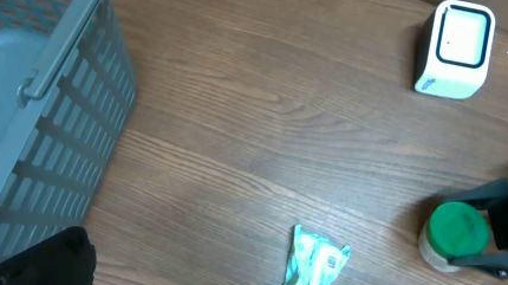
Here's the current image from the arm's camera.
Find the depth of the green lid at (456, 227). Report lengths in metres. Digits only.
0.448

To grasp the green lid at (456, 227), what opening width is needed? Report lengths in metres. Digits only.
0.071

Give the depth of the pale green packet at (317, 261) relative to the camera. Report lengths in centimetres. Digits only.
47.6

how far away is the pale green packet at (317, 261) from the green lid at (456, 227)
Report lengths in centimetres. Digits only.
17.1

